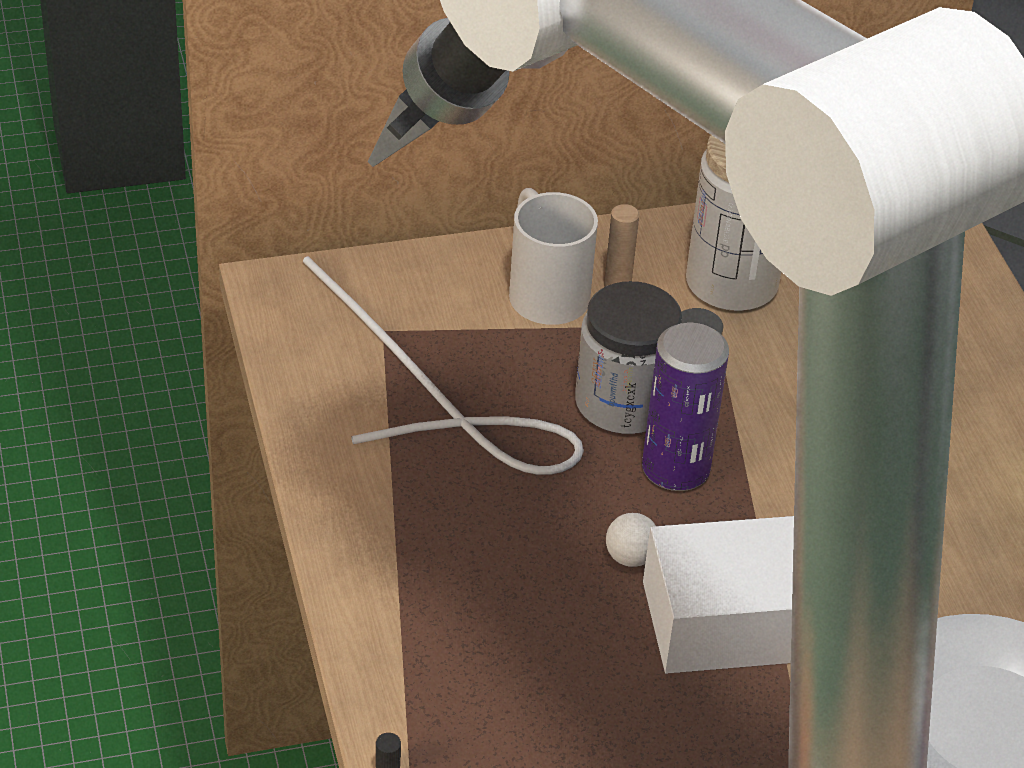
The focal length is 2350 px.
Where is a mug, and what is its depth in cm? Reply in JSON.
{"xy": [552, 257], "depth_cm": 188.2}
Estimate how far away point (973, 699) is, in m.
1.668
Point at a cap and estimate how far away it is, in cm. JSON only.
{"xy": [388, 751], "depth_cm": 158.4}
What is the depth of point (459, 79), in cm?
138.0
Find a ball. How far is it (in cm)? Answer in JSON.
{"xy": [629, 539], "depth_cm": 171.9}
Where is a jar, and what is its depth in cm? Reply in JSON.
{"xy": [621, 353], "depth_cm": 178.4}
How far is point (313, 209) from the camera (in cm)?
201.2
